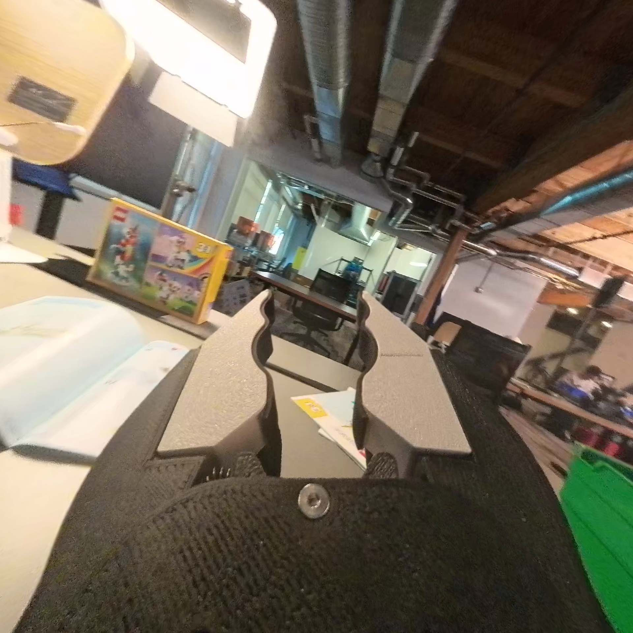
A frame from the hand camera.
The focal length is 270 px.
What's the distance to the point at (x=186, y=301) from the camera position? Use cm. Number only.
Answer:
44.0
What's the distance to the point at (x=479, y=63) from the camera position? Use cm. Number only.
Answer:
233.1
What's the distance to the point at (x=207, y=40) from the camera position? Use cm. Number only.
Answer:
37.7
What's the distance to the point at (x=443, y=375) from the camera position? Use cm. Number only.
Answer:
8.3
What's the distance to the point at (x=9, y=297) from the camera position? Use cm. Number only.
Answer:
29.7
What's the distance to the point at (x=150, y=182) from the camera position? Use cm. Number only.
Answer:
183.9
